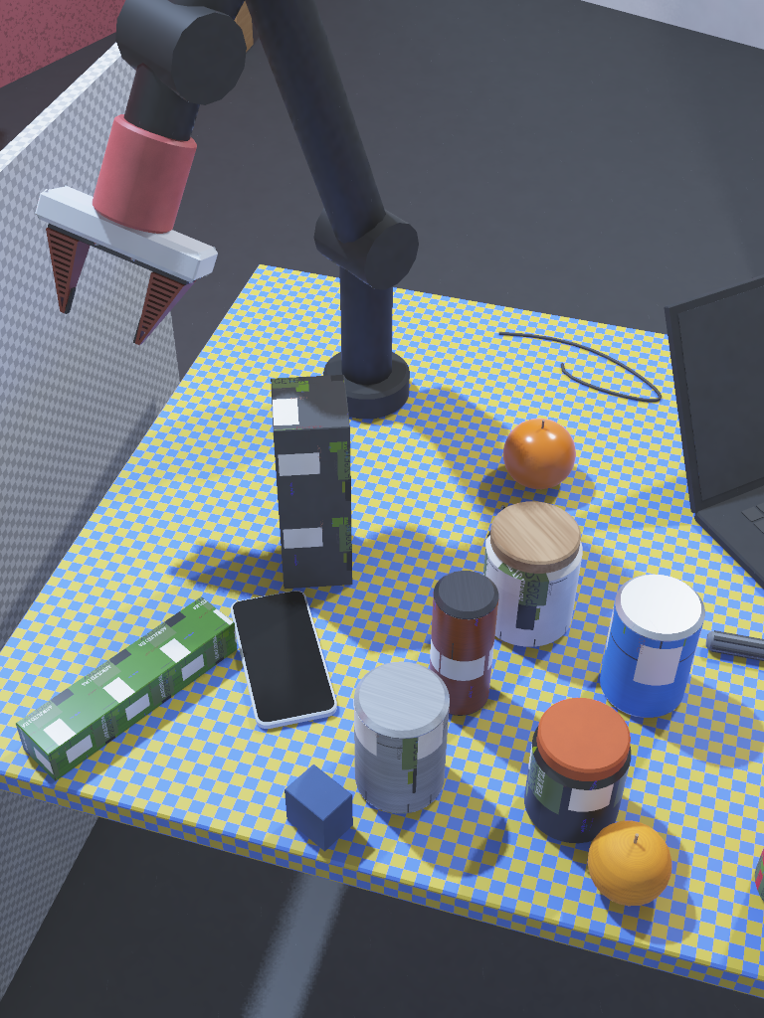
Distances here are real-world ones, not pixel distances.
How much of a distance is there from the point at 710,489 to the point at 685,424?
0.252 feet

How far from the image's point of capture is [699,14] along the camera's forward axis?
379.9 cm

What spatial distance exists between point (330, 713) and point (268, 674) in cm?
6.9

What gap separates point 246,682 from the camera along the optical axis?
3.708ft

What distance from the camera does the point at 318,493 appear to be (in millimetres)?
1130

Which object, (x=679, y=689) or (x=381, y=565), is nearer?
(x=679, y=689)

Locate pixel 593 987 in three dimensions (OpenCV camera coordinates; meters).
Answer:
(0.276, 0.626, 1.666)

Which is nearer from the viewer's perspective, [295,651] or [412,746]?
[412,746]

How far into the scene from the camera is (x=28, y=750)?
1.065m

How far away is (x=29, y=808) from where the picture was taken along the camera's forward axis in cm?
161.4

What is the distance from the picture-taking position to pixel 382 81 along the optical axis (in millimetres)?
3580

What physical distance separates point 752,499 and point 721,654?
20.5 centimetres

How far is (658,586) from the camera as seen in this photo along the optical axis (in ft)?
3.502

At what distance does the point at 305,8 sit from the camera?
1.049m

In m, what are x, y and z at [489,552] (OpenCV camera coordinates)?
(0.095, 0.038, 1.118)

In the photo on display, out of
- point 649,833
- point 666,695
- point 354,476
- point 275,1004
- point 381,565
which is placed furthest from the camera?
point 275,1004

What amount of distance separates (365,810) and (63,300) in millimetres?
510
